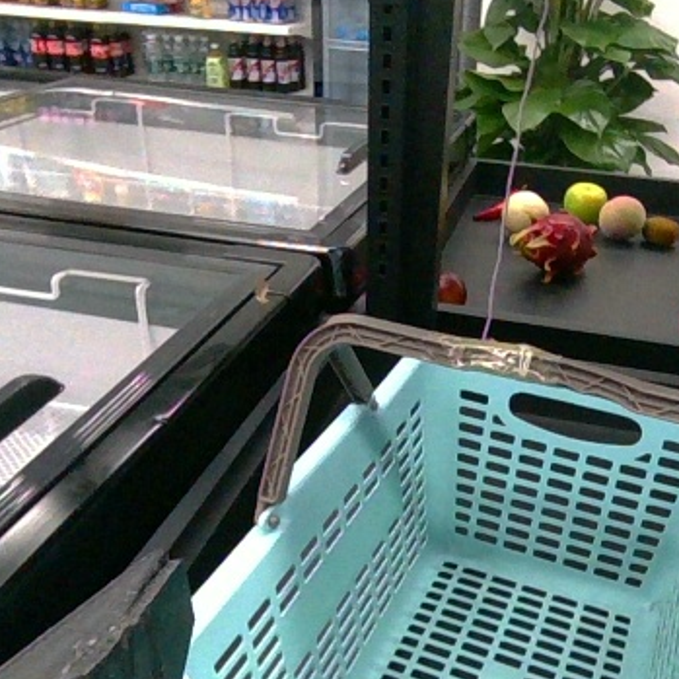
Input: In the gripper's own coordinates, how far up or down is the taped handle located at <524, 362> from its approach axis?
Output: Down: 100mm
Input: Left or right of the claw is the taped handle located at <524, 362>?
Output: Right
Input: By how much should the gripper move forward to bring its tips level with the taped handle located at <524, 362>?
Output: 275mm
